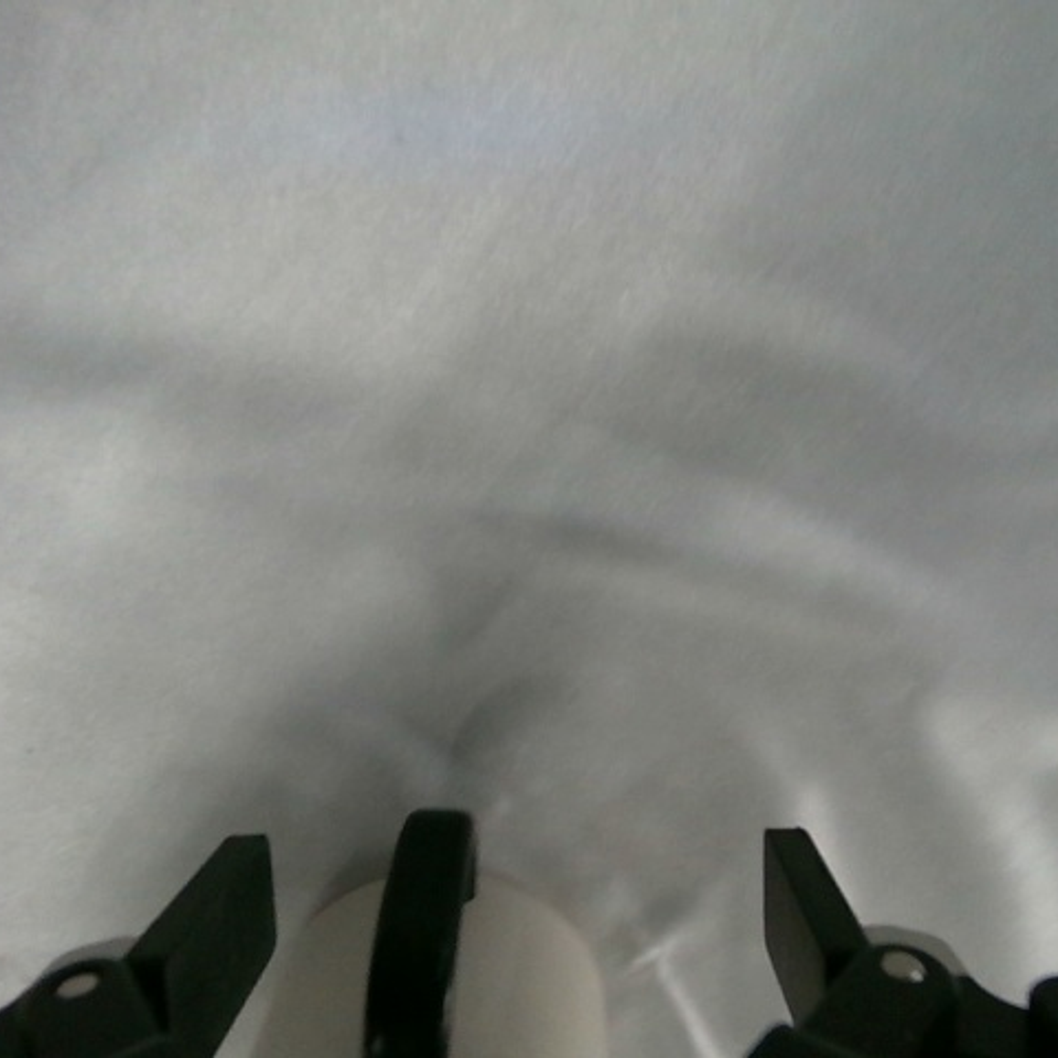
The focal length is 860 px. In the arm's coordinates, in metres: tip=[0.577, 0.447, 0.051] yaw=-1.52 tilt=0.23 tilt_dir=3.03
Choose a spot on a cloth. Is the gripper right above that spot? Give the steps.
Cloth: pixel (646, 430)
Spot straight below the gripper: (538, 701)
Error right in the picture ~ 0.026 m
Error up in the picture ~ 0.069 m
Picture right, in the arm's axes = (cos(yaw), sin(yaw)) = (cos(-1.52), sin(-1.52)) = (0.051, -0.999)
Picture up, in the arm's axes = (-sin(yaw), cos(yaw)) = (0.999, 0.051)
Move = error right * picture right + error up * picture up = 0.026 * (0.051, -0.999) + 0.069 * (0.999, 0.051) = (0.070, -0.022) m
New position = tip + move = (0.577, 0.447) + (0.070, -0.022) = (0.647, 0.425) m
Length of the move = sqrt(0.070**2 + (-0.022)**2) = 0.073 m
Lined up (within 0.02 m)? 0.073 >= 0.02, so no
